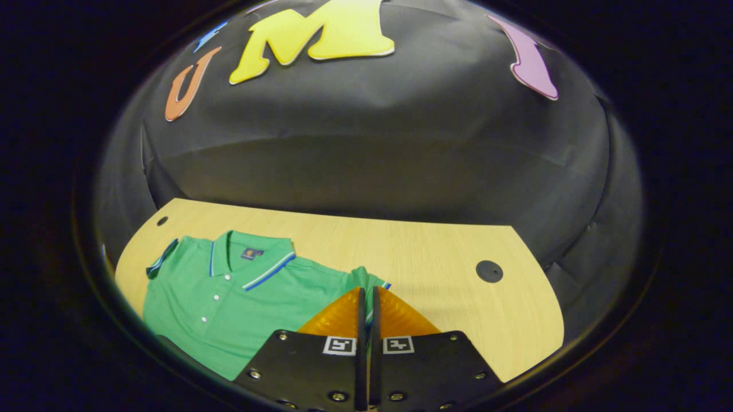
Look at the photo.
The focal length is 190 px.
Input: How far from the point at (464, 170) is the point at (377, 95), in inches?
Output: My estimate is 8.1 in.
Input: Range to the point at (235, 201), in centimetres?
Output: 38.4 cm or so.
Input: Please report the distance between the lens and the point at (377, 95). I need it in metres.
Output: 0.230 m or so.
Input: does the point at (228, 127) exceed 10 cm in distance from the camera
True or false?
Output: true
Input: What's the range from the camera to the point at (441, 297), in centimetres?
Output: Approximately 20.4 cm.
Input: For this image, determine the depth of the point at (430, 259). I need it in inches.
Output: Depth: 10.6 in.
